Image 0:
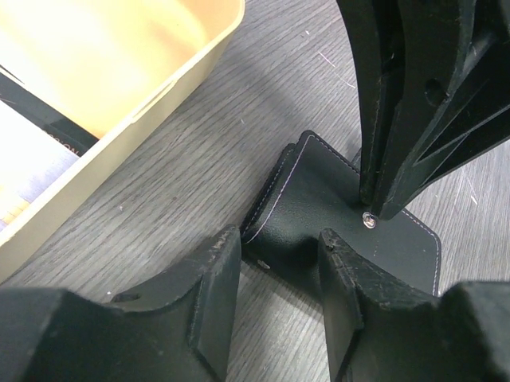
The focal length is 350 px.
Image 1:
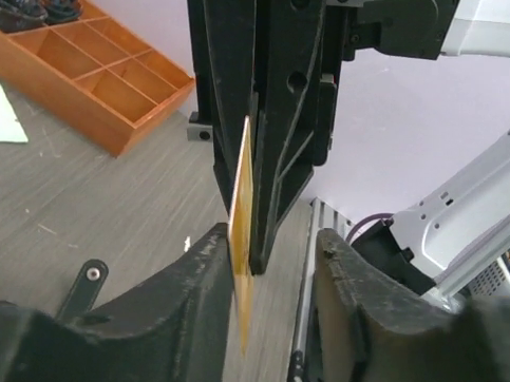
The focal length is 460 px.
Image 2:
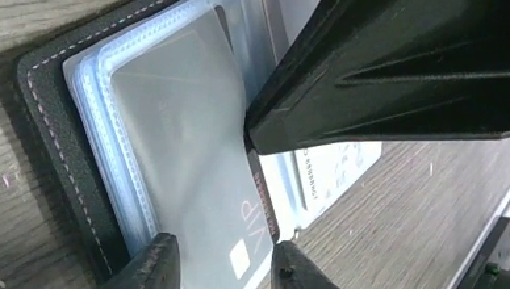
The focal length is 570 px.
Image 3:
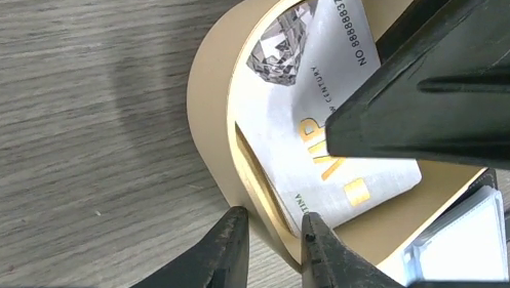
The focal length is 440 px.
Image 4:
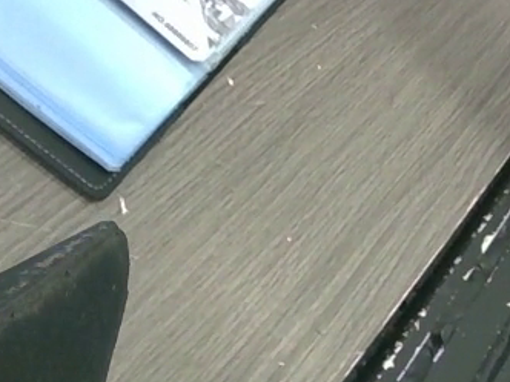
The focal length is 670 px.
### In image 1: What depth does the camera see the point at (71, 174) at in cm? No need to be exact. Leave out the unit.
48

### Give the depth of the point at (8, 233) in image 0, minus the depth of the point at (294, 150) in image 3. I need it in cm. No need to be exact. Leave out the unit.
-7

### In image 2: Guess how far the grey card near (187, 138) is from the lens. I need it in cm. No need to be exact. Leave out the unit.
16

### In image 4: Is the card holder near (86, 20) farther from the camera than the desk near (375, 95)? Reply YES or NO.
NO

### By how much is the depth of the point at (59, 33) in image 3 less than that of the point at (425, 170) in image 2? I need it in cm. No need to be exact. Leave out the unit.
21

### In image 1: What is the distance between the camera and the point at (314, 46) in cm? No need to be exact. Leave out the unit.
19

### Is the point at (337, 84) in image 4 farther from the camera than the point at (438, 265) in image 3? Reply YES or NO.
YES

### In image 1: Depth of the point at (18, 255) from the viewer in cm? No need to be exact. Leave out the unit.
38

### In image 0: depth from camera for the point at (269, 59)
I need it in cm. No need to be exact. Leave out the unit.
22

